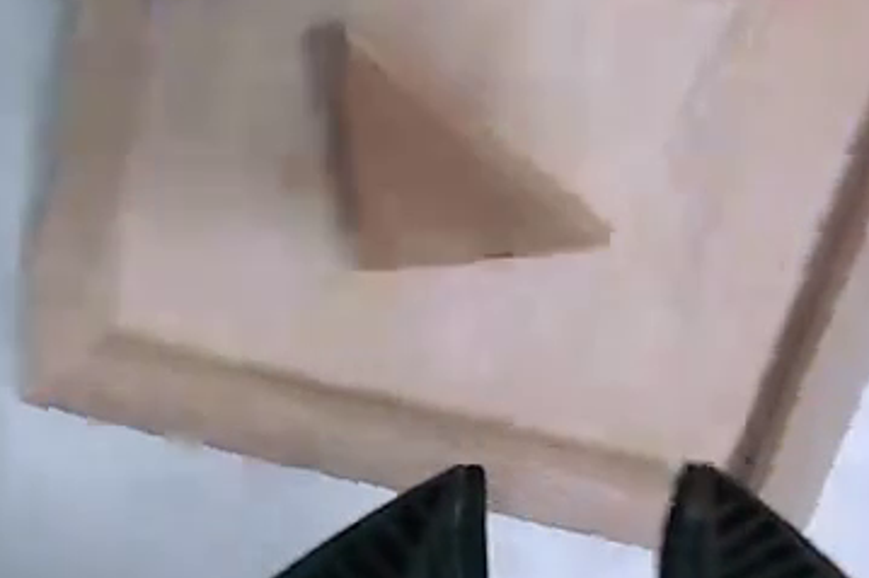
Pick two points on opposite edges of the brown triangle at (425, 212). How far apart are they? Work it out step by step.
Real size ~ 2.5 cm
Endpoints: (385, 270), (483, 132)
Size in the image = sqrt((483 - 385)**2 + (270 - 132)**2) = 169 px
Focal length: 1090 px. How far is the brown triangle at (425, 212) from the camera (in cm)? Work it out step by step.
Distance = focal length * real size / size in the image = 1090 * 2.5 / 169 = 16.1 cm
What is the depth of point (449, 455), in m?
0.17
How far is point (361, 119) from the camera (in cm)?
15.3
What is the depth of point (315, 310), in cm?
16.4
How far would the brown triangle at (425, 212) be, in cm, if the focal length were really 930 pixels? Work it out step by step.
Distance = focal length * real size / size in the image = 930 * 2.5 / 169 = 13.8 cm
